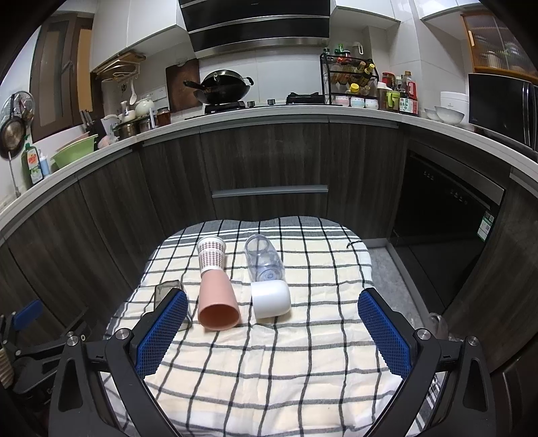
need width of the white cup at (271,299)
Use centimeters. Use a full sentence. -> To grasp the white cup at (271,299), the gripper must open about 6.4cm.
Length of the straight line joining the dishwasher at (447,213) and the checked cloth at (309,370) (centimeters)? Use a full sentence. -> The checked cloth at (309,370) lies at a distance from the dishwasher at (447,213) of about 72.5cm.
How far is the dishwasher from me, looking through this camera (centimeters)? Use a full sentence. -> The z-distance from the camera to the dishwasher is 56.3cm.
